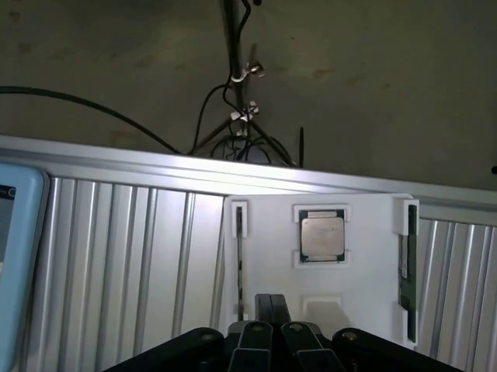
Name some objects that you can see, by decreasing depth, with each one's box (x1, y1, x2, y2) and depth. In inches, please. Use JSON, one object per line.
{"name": "black tripod stand", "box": [189, 0, 295, 165], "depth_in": 18.4}
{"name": "white plastic tray", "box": [220, 194, 419, 347], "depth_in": 12.4}

